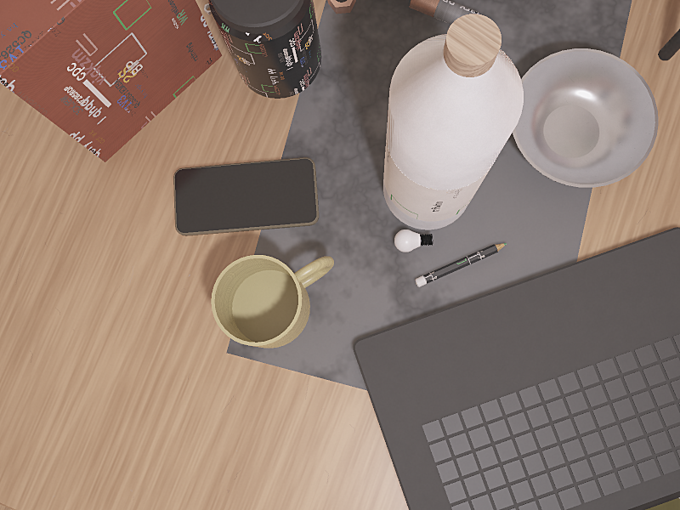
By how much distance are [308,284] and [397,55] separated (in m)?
0.256

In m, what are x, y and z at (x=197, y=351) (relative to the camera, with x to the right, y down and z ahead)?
(-0.138, 0.094, 0.663)

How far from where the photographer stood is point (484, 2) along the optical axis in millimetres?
707

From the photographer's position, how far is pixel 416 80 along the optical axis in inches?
16.54

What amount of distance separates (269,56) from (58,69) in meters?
0.175

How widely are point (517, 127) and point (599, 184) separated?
94 millimetres

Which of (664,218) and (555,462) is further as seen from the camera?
(664,218)

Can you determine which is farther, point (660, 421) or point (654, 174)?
point (654, 174)

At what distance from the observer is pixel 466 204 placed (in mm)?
612

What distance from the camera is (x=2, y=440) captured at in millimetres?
658

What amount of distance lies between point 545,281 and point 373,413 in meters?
0.205

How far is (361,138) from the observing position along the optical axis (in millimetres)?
689

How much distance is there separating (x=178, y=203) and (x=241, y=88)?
13.7 centimetres

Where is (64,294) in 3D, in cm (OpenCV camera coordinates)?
(-27.4, 3.9, 67.8)

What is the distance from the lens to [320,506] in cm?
63.5

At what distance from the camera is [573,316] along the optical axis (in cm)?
64.0

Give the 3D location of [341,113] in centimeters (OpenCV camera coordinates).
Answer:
(0.1, -14.4, 69.5)

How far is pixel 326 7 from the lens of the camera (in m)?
0.714

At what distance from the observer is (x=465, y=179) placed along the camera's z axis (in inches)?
19.55

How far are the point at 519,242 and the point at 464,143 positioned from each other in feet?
0.856
